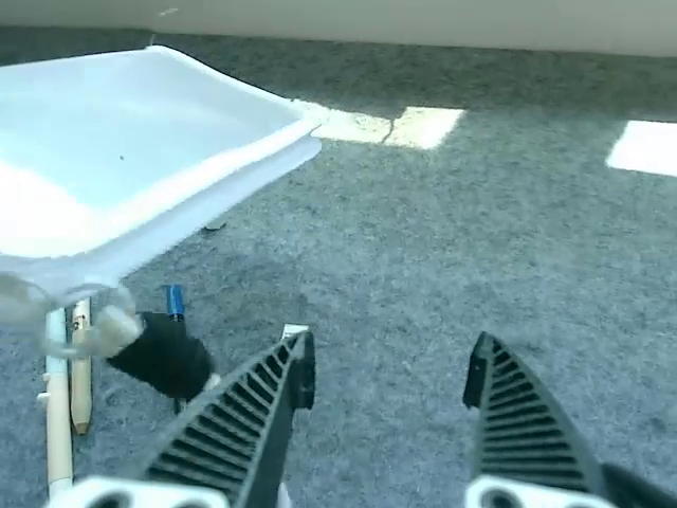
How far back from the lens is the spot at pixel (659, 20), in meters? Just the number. 0.432
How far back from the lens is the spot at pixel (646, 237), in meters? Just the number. 0.341
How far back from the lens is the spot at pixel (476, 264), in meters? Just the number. 0.336
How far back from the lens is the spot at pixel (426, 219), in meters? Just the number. 0.362
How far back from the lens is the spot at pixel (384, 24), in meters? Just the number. 0.483
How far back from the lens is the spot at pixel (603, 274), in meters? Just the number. 0.326
